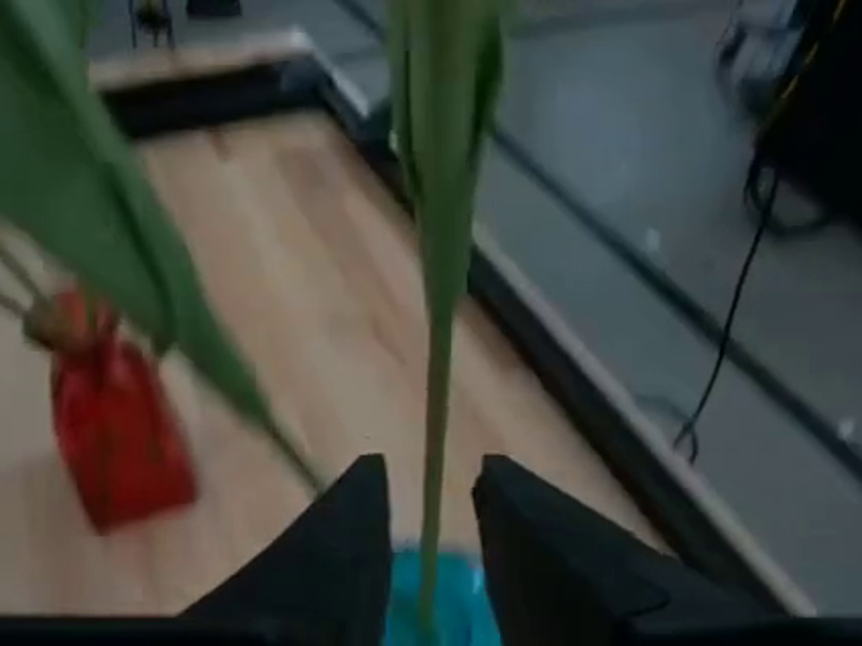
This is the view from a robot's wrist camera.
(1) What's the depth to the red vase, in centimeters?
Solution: 27.8 centimeters
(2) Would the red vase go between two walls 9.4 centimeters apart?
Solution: yes
